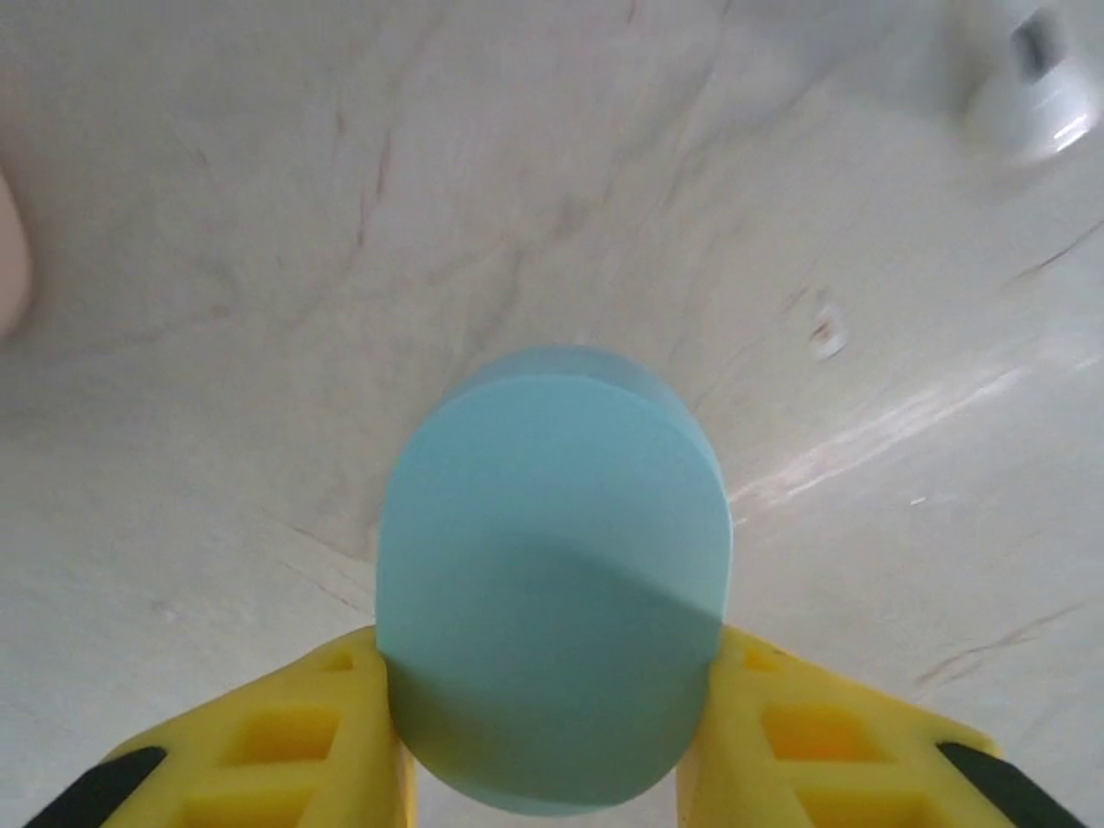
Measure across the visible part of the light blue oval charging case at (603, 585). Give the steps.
Real span ≈ 3.9 cm
Opposite edges: (379, 563), (726, 598)
Span in the image = sqrt((726 - 379)^2 + (598 - 563)^2) = 349 px
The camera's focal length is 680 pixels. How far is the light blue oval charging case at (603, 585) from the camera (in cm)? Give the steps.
Depth = focal length * real span / span in the image = 680 * 3.9 / 349 = 7.6 cm
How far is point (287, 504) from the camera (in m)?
0.13
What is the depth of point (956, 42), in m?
0.10
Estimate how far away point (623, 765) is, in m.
0.08
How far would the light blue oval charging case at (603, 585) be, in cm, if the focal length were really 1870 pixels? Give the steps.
Depth = focal length * real span / span in the image = 1870 * 3.9 / 349 = 20.9 cm
